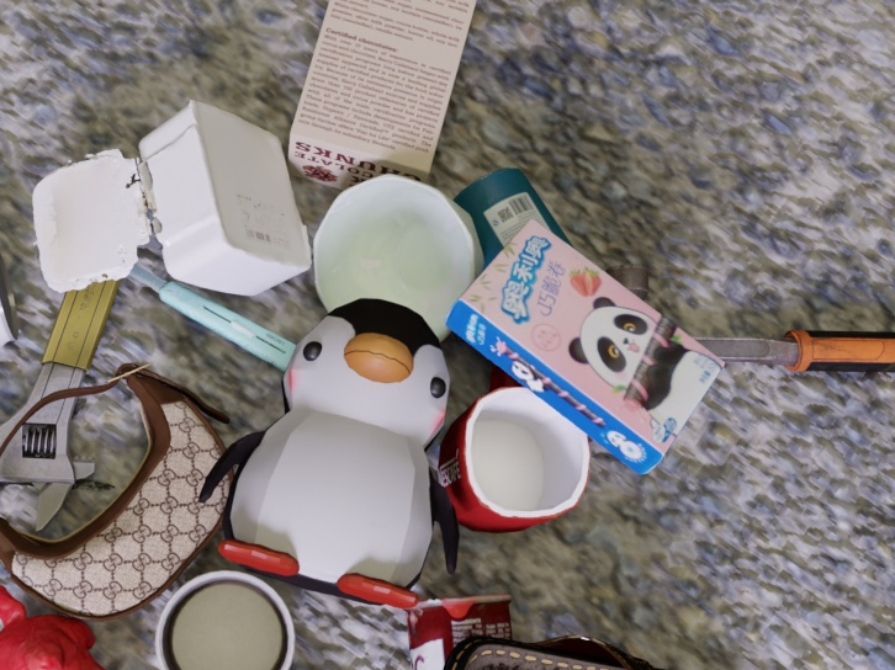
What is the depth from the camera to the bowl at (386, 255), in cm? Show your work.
Opposite edges: (316, 232), (477, 272)
Physical span across the line of sight ≈ 11.2 cm
Span in pixels = √((477 - 316)² + (272 - 232)²) = 166 px
Focal length ≈ 1130 px
Distance = focal length · physical span / span in pixels = 1130 · 11.2 / 166 = 76.2 cm
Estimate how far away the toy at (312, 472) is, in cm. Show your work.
Opposite edges: (369, 298), (369, 604)
Physical span across the line of sight ≈ 19.1 cm
Span in pixels = 604 - 298 = 306 px
Distance = focal length · physical span / span in pixels = 1130 · 19.1 / 306 = 70.5 cm
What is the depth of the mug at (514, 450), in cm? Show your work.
Opposite edges: (552, 408), (464, 526)
Physical span across the line of sight ≈ 9.6 cm
Span in pixels = √((552 - 464)² + (526 - 408)²) = 147 px
Distance = focal length · physical span / span in pixels = 1130 · 9.6 / 147 = 73.8 cm
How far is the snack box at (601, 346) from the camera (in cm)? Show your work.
Opposite edges: (483, 268), (686, 423)
Physical span across the line of sight ≈ 15.6 cm
Span in pixels = √((686 - 483)² + (423 - 268)²) = 255 px
Distance = focal length · physical span / span in pixels = 1130 · 15.6 / 255 = 69.1 cm
